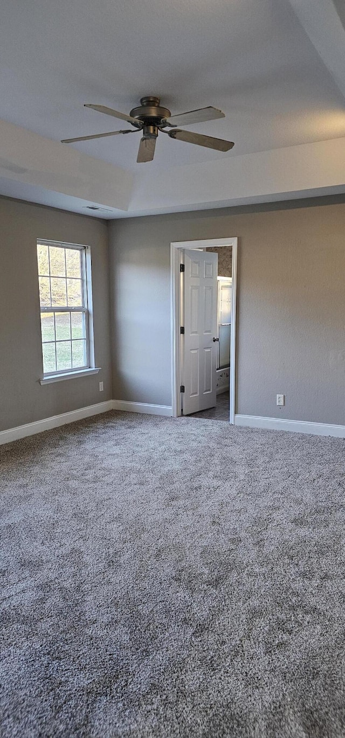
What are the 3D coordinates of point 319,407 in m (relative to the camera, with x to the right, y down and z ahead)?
(1.50, 0.39, 4.63)

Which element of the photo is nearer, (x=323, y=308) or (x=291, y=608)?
(x=291, y=608)

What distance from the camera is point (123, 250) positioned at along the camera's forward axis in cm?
561

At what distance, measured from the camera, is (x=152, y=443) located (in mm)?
4512

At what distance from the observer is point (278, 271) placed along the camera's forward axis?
4691 millimetres

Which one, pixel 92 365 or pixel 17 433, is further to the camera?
pixel 92 365

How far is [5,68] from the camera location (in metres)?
2.62

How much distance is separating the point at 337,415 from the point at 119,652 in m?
3.39

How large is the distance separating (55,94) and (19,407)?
112 inches

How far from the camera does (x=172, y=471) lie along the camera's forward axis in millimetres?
3746

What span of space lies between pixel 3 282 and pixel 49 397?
4.40 ft

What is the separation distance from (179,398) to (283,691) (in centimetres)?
401

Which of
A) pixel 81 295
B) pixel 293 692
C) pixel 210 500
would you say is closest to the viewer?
pixel 293 692

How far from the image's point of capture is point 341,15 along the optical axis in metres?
1.88

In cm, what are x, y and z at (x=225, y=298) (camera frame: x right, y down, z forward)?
(78, -105, 677)

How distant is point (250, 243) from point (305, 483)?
259cm

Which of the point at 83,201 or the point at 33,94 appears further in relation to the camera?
the point at 83,201

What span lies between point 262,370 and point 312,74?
2.83 metres

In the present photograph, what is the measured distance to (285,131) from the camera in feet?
11.9

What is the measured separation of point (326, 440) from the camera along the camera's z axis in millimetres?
4457

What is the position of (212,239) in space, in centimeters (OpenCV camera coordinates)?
(44, -143, 503)

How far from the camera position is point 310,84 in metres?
2.83

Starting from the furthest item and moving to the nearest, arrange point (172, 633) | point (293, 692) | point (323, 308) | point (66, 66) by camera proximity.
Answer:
point (323, 308) > point (66, 66) > point (172, 633) > point (293, 692)
